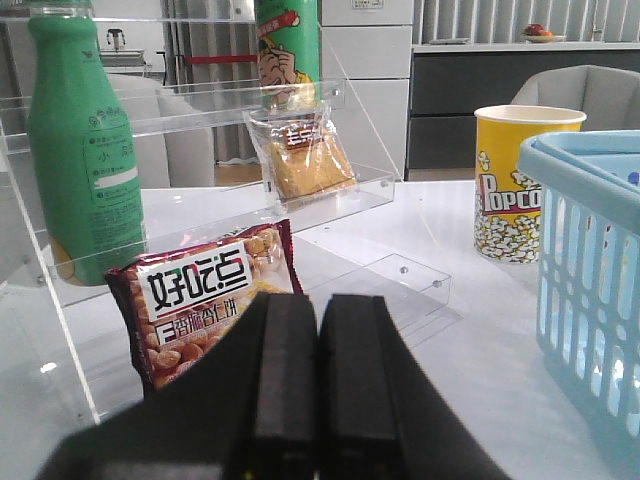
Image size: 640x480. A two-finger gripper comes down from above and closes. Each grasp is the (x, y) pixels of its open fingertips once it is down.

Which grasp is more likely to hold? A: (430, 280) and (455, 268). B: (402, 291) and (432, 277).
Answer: B

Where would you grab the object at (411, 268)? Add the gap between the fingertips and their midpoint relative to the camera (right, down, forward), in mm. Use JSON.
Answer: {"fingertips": [[429, 304], [457, 289]], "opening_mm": 47, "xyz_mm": [130, 83, 518]}

